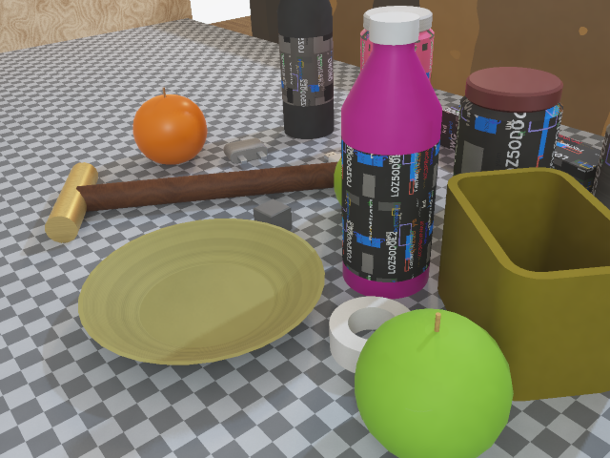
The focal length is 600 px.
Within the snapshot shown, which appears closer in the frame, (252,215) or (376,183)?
(376,183)

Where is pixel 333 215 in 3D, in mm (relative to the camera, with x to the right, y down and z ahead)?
(25, -12, 538)

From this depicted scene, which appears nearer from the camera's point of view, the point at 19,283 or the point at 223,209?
the point at 19,283

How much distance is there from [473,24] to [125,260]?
733 mm

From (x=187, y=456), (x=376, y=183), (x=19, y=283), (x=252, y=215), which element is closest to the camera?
(x=187, y=456)

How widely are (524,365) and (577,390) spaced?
0.137 feet

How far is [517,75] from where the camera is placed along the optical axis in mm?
469

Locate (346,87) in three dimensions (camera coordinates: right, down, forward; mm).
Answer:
(59, -202, 851)

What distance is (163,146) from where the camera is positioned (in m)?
0.605

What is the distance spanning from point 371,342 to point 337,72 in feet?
2.238

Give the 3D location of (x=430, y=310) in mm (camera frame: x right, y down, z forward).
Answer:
(65, 42, 309)

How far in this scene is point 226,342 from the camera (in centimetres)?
39.1

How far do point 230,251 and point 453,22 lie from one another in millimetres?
690

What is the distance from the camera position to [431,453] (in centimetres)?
27.7

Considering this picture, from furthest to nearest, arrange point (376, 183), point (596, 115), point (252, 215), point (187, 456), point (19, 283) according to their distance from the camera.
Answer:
point (596, 115) → point (252, 215) → point (19, 283) → point (376, 183) → point (187, 456)

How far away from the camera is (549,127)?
1.468ft

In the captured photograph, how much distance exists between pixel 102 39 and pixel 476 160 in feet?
3.052

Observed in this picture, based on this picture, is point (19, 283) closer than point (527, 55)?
Yes

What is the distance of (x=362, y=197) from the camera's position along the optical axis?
39.5cm

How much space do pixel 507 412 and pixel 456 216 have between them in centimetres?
13.4

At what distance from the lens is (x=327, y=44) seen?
0.647 m

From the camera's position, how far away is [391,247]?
0.407 meters

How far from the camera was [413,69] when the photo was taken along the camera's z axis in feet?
1.191
